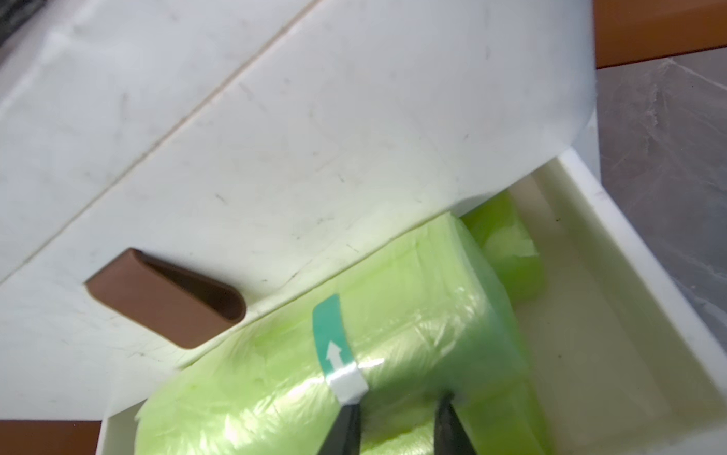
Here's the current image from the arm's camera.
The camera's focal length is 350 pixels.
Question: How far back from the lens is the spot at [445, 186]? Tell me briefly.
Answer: From the viewpoint of this photo, the spot at [445, 186] is 10.4 centimetres away.

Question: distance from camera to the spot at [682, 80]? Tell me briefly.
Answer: The distance from the camera to the spot at [682, 80] is 23.1 centimetres.

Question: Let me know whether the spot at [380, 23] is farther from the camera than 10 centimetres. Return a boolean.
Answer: false

